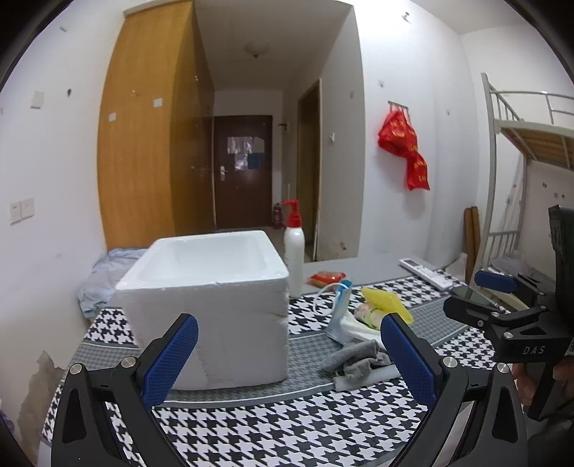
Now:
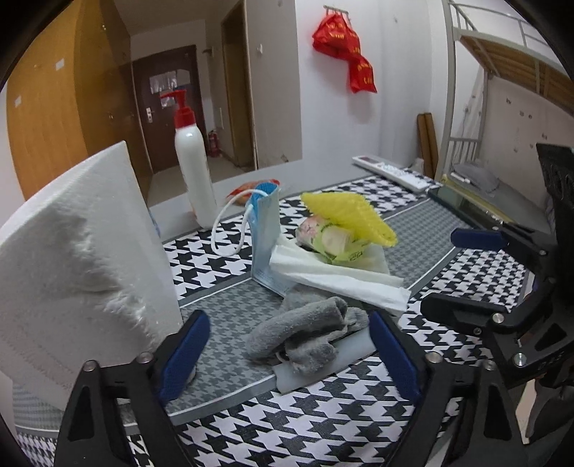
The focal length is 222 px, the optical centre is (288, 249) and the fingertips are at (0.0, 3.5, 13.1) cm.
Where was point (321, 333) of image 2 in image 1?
[365, 358]
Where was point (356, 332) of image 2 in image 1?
[381, 366]
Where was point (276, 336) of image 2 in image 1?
[340, 357]
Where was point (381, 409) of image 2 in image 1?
[389, 408]
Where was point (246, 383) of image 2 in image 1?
[317, 385]
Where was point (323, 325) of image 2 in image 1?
[366, 353]
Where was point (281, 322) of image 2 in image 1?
[343, 351]
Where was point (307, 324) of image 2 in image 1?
[358, 351]
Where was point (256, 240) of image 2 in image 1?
[334, 313]
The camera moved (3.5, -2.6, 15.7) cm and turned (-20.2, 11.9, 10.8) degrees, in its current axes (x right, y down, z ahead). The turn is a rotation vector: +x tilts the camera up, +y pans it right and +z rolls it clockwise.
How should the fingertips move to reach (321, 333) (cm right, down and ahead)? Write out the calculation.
Same point in image 1: (365, 358)
Lens distortion: too large to triangulate
Depth by eye ≈ 13.4 cm
Right of the camera ≈ 2.1 cm
Down from the camera ≈ 5.3 cm
From the fingertips = (right, down, depth) - fingertips = (2.1, 5.3, 13.4) - (0.0, 3.5, 13.1) = (2.1, 1.8, 0.3) cm
Between the fingers? no
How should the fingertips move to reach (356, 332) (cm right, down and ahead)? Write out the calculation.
Same point in image 1: (381, 366)
Lens distortion: too large to triangulate
Depth by eye ≈ 16.3 cm
Right of the camera ≈ 5.4 cm
Down from the camera ≈ 6.6 cm
From the fingertips = (right, down, depth) - fingertips = (5.4, 6.6, 16.3) - (0.0, 3.5, 13.1) = (5.4, 3.1, 3.2) cm
Between the fingers? no
